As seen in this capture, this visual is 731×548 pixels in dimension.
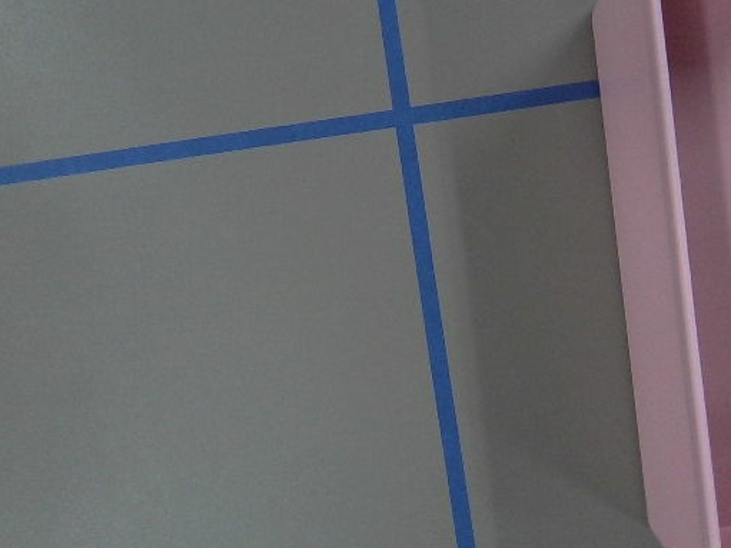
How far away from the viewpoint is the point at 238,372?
39.1 cm

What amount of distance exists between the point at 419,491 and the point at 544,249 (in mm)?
158

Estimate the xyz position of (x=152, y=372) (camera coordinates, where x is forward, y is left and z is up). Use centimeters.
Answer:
(39.4, 12.4, -5.7)

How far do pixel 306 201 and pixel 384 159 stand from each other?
5.1cm

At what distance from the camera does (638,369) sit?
0.364 meters

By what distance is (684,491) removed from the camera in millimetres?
306

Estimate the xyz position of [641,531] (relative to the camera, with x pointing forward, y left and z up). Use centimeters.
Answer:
(38.5, -16.0, -15.0)

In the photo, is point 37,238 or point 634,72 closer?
point 634,72

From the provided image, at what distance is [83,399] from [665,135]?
0.342m

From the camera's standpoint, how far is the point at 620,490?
384mm

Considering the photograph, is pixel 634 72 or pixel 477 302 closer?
pixel 634 72

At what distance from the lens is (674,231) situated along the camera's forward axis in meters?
0.277

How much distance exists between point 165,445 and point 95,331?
3.07 inches

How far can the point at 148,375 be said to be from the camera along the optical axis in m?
0.394

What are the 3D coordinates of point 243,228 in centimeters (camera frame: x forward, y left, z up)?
(38.7, 7.0, 2.7)

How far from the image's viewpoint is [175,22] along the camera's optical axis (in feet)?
1.258

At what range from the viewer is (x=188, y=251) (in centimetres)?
38.9

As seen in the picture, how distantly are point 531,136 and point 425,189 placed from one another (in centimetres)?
6.8

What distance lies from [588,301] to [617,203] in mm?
58

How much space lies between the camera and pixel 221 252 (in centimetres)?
38.9
